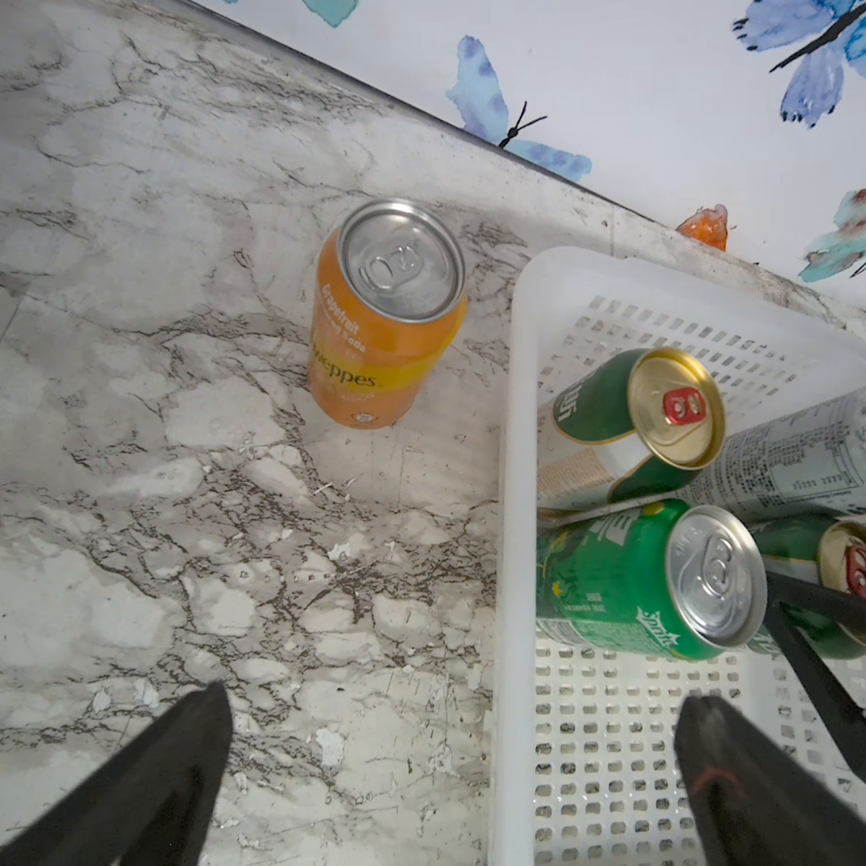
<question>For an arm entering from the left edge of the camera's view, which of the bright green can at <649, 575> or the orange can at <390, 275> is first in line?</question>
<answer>The orange can</answer>
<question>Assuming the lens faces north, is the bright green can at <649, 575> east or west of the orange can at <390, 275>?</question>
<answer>East</answer>
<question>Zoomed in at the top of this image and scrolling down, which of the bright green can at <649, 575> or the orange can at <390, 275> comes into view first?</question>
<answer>The orange can</answer>
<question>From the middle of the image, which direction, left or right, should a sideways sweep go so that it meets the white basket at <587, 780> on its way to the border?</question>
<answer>Right</answer>
